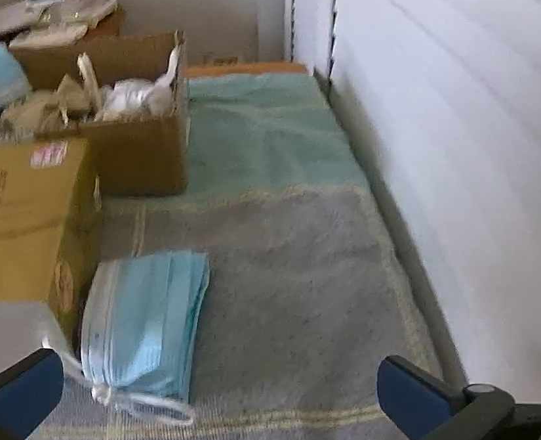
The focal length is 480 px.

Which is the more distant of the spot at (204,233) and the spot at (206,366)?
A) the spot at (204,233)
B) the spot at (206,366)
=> A
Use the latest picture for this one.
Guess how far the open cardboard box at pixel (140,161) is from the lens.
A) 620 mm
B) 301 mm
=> B
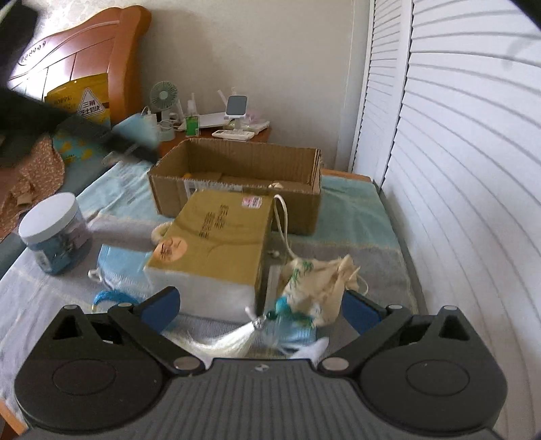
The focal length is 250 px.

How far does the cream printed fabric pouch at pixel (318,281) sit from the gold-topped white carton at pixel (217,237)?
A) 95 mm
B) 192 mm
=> A
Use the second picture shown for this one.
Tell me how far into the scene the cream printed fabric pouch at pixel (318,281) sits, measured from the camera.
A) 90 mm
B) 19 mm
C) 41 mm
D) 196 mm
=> D
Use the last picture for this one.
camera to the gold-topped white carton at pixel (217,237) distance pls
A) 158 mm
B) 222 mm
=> B
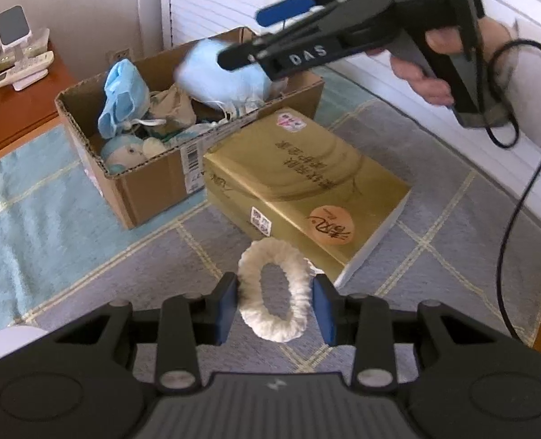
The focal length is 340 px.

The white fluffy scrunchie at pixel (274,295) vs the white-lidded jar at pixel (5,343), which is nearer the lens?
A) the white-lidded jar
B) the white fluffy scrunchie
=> A
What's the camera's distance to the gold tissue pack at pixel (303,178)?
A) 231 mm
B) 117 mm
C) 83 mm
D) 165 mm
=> A
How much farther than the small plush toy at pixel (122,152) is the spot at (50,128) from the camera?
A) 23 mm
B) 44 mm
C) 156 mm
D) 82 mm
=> D
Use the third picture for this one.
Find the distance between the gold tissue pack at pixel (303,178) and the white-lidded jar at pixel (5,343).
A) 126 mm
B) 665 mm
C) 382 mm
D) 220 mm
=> D
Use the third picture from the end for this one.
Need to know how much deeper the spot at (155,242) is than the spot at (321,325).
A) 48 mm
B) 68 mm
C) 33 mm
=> A
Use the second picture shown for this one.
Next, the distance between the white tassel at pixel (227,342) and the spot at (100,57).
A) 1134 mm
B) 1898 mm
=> A
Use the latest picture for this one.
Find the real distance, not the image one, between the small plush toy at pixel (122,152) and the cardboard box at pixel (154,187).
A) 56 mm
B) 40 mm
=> B
